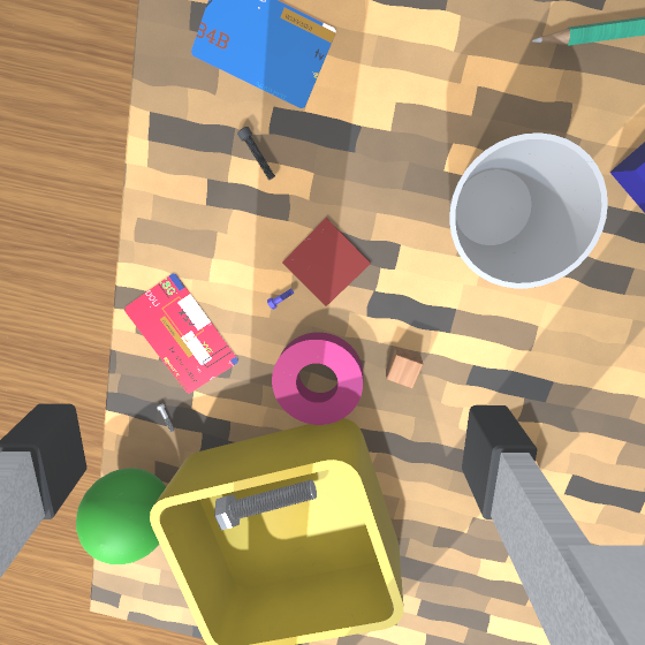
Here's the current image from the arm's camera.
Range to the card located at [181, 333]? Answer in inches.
I'd estimate 15.4 inches.
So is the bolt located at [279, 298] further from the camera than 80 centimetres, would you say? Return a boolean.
False
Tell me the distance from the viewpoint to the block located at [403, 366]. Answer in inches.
Close to 14.1 inches.
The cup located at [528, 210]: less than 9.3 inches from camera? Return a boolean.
False
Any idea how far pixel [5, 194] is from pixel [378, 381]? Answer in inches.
Roughly 49.2 inches.
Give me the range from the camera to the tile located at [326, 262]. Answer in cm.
Roughly 36.3 centimetres from the viewpoint.
